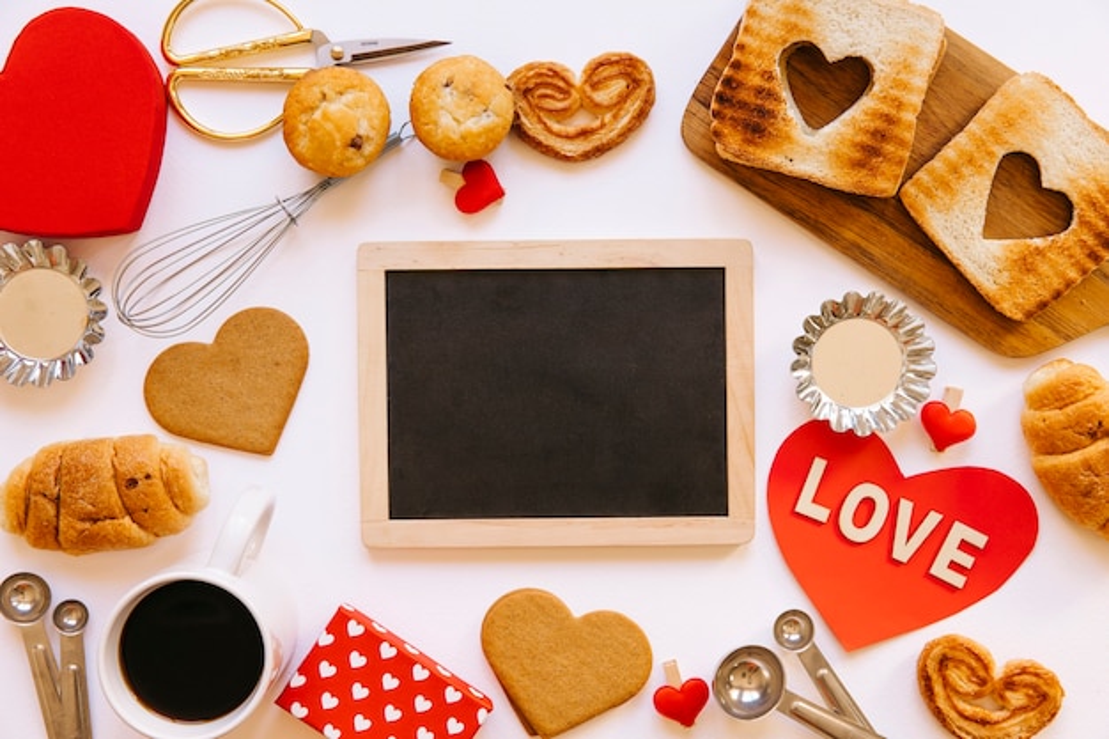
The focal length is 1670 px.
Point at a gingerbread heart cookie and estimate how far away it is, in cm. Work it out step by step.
Location: (231, 381)
Edge pixels: (155, 419), (307, 346)
Apparent size = sqrt((307 - 155)**2 + (419 - 346)**2) = 169 px
Physical size ~ 8.5 cm
Depth = focal length * physical size / apparent size = 1670 * 8.5 / 169 = 84.0 cm
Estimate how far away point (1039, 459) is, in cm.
83.4
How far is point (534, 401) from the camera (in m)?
0.836
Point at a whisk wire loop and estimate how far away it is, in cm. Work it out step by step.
Location: (208, 259)
Edge pixels: (119, 316), (410, 135)
Apparent size = sqrt((410 - 119)**2 + (316 - 135)**2) = 343 px
Physical size ~ 17.3 cm
Depth = focal length * physical size / apparent size = 1670 * 17.3 / 343 = 84.2 cm
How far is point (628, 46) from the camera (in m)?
0.839
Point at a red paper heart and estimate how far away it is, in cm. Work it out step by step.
Location: (909, 539)
Edge pixels: (767, 504), (1023, 560)
Apparent size = sqrt((1023 - 767)**2 + (560 - 504)**2) = 262 px
Physical size ~ 13.2 cm
Depth = focal length * physical size / apparent size = 1670 * 13.2 / 262 = 84.1 cm
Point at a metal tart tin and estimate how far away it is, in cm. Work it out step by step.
Location: (863, 364)
Edge pixels: (794, 360), (934, 365)
Apparent size = sqrt((934 - 794)**2 + (365 - 360)**2) = 140 px
Physical size ~ 6.9 cm
Depth = focal length * physical size / apparent size = 1670 * 6.9 / 140 = 82.3 cm
